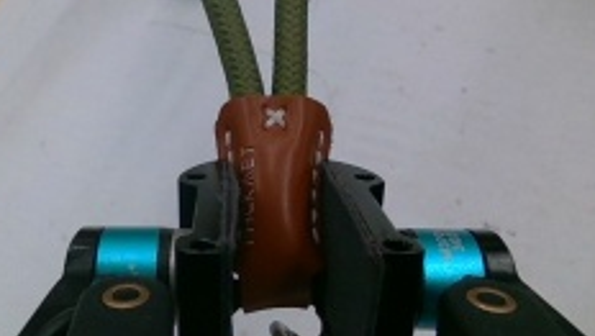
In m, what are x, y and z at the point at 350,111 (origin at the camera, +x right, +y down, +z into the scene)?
(0.029, -0.032, 0.328)

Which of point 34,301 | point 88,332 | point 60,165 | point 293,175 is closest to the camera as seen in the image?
point 88,332

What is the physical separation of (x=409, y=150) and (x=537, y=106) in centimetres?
7.7

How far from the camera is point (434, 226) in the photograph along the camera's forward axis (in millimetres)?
300

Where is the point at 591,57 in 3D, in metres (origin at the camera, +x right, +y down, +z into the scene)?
(0.166, -0.063, 0.344)

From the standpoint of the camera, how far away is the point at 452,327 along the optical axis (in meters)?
0.073

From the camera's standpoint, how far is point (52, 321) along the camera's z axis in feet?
0.232

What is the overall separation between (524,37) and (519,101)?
45 mm

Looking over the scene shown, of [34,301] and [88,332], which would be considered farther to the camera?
[34,301]

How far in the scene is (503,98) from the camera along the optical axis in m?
0.332

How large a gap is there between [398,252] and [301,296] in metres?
0.038

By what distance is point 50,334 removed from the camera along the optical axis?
0.225 ft

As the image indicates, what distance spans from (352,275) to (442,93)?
263 mm

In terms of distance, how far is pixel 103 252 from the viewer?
82 mm

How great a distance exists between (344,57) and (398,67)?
0.032 meters

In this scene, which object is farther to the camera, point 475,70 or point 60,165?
point 475,70

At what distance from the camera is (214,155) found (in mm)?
314

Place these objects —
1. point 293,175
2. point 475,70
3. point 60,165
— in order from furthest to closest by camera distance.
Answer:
point 475,70
point 60,165
point 293,175

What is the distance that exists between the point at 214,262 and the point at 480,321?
0.035 m

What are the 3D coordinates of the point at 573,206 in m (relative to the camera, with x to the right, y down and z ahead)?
(0.140, 0.020, 0.306)

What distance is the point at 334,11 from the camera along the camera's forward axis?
0.357 m

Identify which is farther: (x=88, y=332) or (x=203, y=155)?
(x=203, y=155)

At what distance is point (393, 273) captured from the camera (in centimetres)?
8.0
